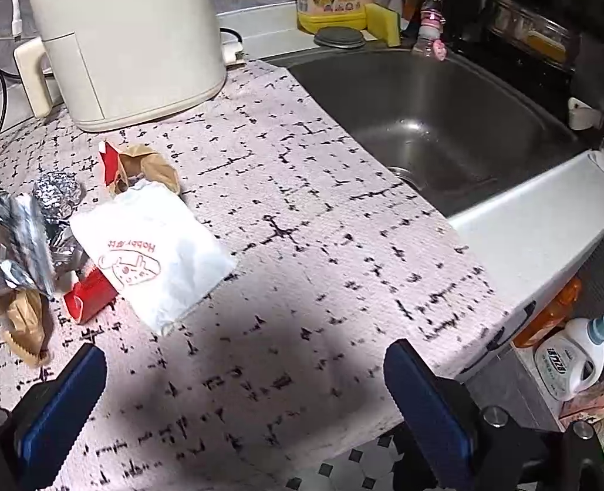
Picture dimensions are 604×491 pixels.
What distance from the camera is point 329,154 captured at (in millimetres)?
323

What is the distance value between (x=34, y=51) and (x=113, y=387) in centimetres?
40.2

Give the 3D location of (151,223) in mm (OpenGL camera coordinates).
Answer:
(-103, 15, -233)

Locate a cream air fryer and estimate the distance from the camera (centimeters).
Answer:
[121, 15], 25.8 centimeters

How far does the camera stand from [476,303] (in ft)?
0.746

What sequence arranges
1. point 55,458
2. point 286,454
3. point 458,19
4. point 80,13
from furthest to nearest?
1. point 458,19
2. point 80,13
3. point 286,454
4. point 55,458

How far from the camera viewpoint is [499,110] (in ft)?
1.494

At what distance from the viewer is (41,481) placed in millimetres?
55

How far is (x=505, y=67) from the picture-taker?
1.455 feet

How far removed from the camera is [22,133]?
390mm

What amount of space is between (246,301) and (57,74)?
329mm

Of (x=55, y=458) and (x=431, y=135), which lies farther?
(x=431, y=135)

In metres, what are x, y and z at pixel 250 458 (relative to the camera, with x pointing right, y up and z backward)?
(-0.024, -0.116, -0.171)

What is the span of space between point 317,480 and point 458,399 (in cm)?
102.9

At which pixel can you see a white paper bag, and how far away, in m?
(156, 262), 0.222 m

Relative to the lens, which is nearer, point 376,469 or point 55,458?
point 55,458

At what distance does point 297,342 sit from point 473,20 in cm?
58.1

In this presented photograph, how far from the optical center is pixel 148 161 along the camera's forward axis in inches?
10.12

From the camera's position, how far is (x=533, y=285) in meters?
0.239

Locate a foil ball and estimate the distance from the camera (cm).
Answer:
(59, 188), 26.8 cm

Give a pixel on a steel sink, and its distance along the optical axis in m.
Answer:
(438, 121), 0.563 m
